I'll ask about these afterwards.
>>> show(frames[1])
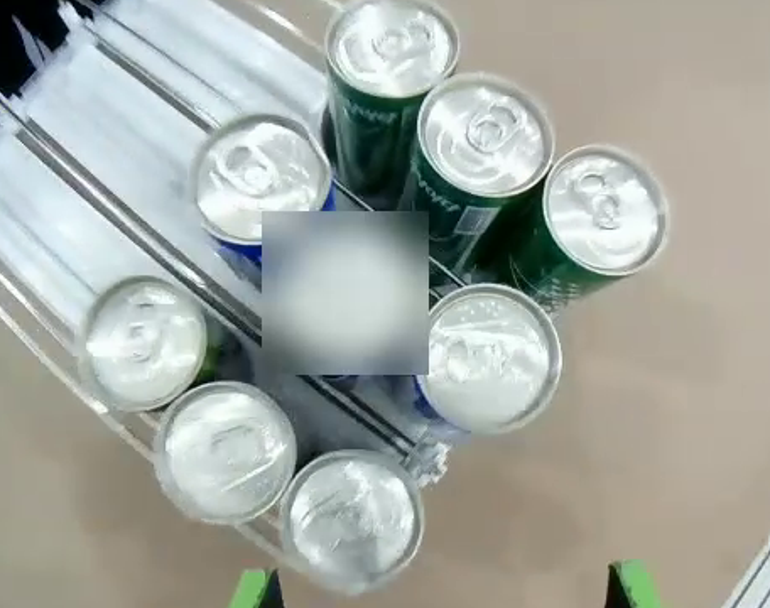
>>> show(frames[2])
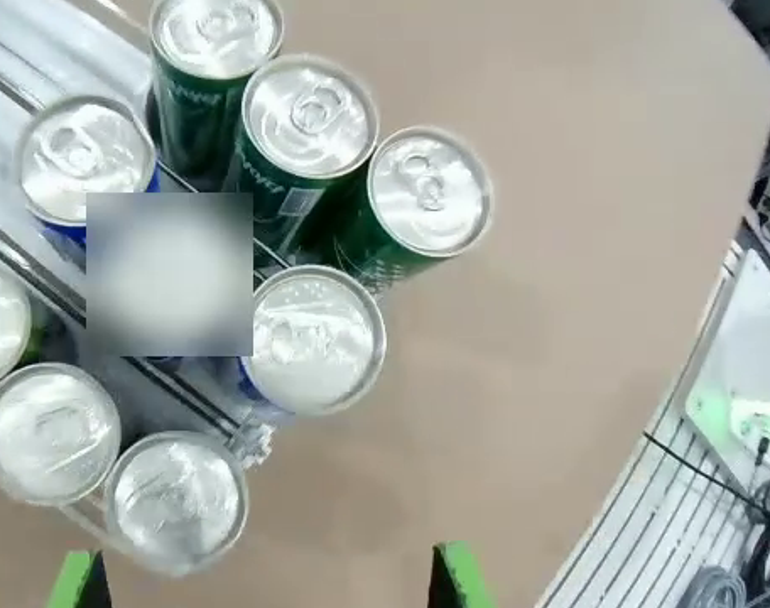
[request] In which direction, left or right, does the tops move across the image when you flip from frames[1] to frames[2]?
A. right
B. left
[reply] B. left
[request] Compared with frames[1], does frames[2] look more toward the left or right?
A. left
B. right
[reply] B. right
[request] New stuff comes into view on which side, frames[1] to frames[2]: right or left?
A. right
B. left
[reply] A. right
